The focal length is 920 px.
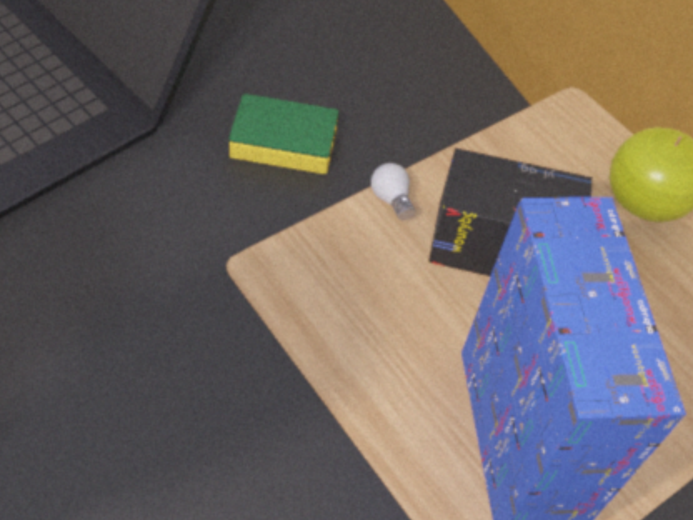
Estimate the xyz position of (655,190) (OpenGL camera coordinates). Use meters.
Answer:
(0.261, 0.059, -0.781)

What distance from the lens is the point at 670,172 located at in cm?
77.6

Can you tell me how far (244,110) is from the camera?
2.733ft

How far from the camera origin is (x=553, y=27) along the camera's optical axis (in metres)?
1.379

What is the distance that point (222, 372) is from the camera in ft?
2.324

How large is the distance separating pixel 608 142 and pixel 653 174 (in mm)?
117

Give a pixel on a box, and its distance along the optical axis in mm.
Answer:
(565, 370), 511 mm

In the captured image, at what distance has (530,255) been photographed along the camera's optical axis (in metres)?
0.563

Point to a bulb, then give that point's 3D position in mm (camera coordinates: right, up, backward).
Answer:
(393,189), at (41, 61, -794)

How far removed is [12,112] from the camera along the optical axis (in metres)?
0.824

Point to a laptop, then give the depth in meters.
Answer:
[19,24], 0.894 meters

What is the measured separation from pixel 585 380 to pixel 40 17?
26.16 inches

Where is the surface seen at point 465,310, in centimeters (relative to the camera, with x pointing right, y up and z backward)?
(9.8, -4.1, -76.1)

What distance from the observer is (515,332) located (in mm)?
597

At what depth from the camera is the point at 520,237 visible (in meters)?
0.581

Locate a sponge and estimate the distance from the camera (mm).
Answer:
[284, 134], 821 mm
